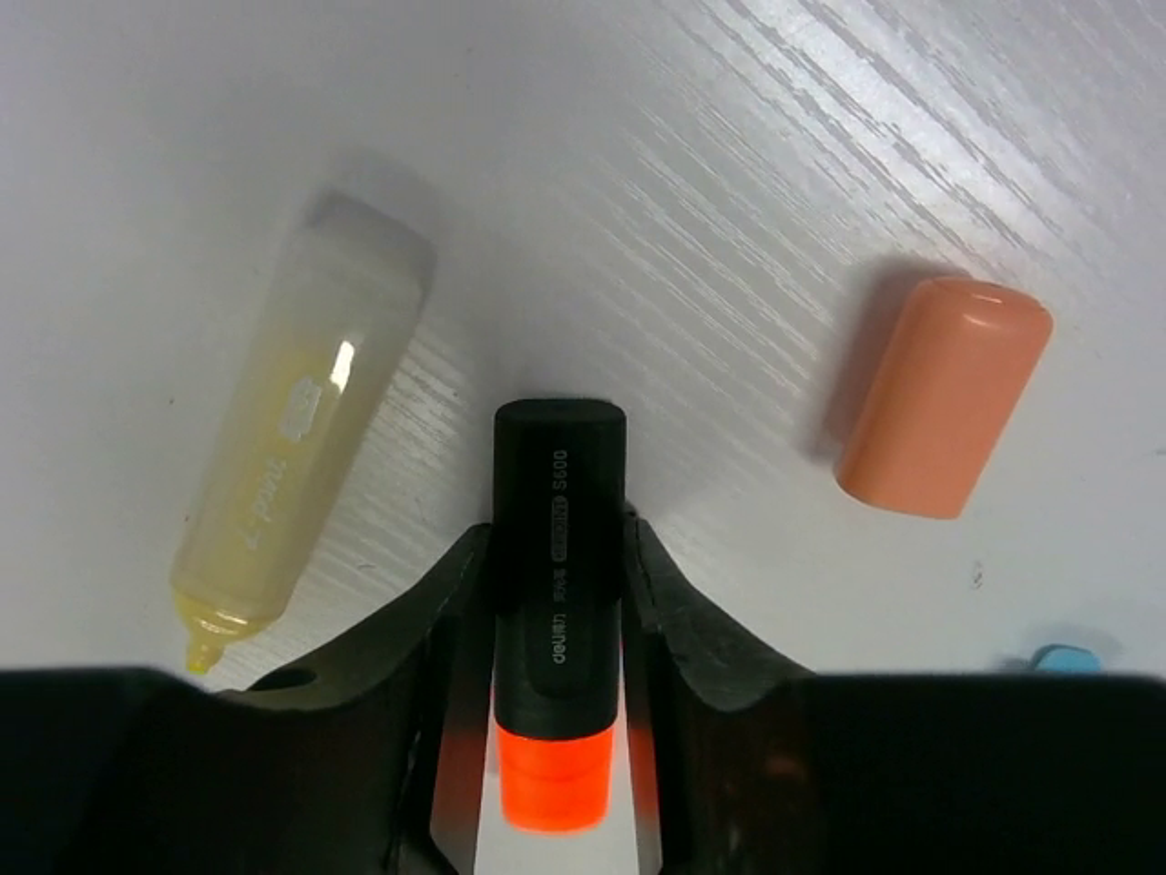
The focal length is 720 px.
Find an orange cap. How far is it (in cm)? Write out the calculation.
Position in the image: (970, 338)
Edge pixels: (888, 509), (994, 285)
Apparent span = √((994 − 888)² + (509 − 285)²) = 248 px
Actual span ≈ 4.1 cm
Depth = focal length × actual span / apparent span = 720 × 4.1 / 248 = 11.9 cm
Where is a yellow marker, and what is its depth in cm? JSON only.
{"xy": [341, 310], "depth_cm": 12.1}
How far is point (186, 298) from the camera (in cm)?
12.7
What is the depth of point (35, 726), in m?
0.033
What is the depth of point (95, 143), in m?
0.115
